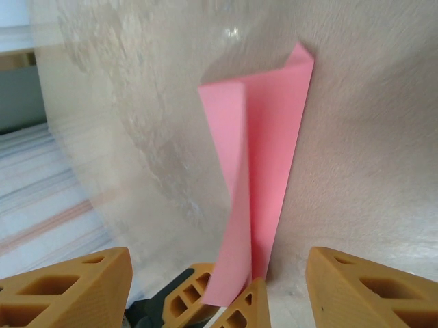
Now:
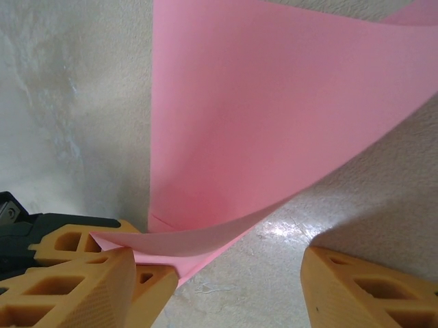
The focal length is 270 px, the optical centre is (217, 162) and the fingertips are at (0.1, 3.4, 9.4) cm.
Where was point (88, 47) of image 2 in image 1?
[188, 139]
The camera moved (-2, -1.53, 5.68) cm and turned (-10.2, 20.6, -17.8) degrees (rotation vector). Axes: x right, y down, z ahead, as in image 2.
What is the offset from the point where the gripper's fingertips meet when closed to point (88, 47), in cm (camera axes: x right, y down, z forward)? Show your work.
Match in image 1: (188, 139)
Lens distortion: small, but the shift is too small to rely on once the turn is undone
Depth ≈ 13.2 cm
Right of the camera = (x - centre x) × depth / focal length = (88 - 217) × 13.2 / 270 = -6.3 cm
Down from the camera = (y - centre y) × depth / focal length = (47 - 162) × 13.2 / 270 = -5.6 cm
Offset = (right, down, depth) - fingertips = (-6.3, -5.6, 13.2) - (0.1, 3.4, 9.4) = (-6.4, -9.0, 3.8) cm
Is that point where the fingertips would close? no
